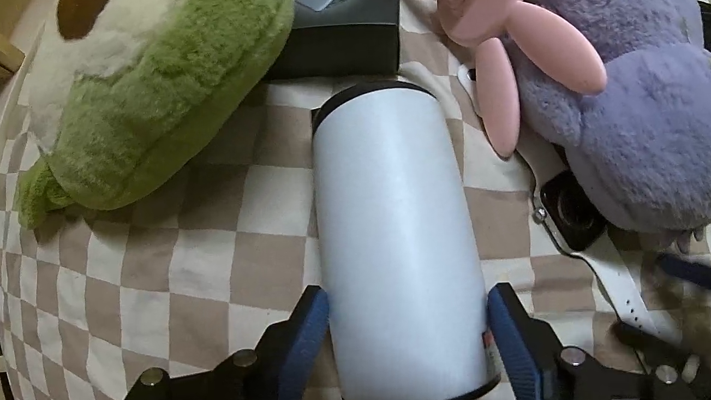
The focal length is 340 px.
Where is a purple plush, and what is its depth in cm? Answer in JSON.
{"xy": [643, 95], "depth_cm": 11.0}
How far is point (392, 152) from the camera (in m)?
0.125
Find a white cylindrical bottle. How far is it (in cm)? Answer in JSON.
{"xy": [398, 248], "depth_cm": 11.4}
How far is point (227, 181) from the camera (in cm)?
16.5
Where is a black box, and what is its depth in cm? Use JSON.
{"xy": [343, 7], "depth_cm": 15.3}
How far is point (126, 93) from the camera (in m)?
0.078
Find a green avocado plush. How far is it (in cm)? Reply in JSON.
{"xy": [147, 51], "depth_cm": 7.3}
